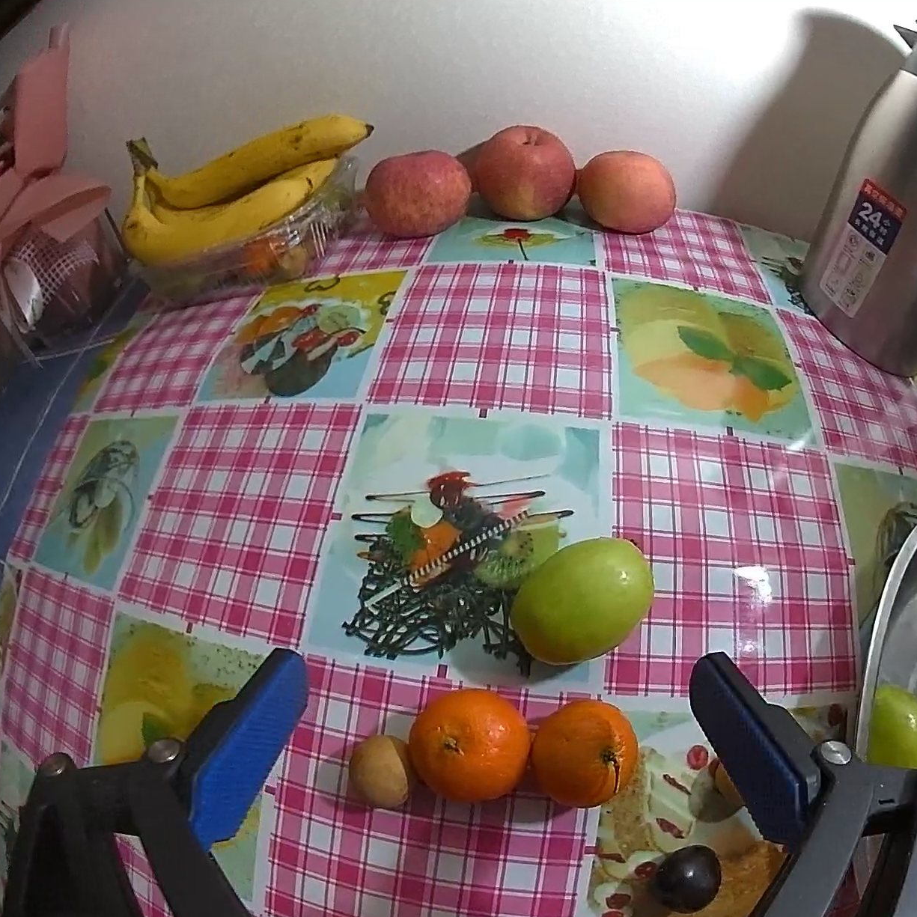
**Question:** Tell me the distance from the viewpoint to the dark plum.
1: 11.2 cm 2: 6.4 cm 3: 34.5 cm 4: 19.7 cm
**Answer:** 1

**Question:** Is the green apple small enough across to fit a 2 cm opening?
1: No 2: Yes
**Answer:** 1

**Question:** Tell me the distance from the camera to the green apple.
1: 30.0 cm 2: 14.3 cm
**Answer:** 2

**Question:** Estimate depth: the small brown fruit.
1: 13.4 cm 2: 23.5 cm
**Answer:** 1

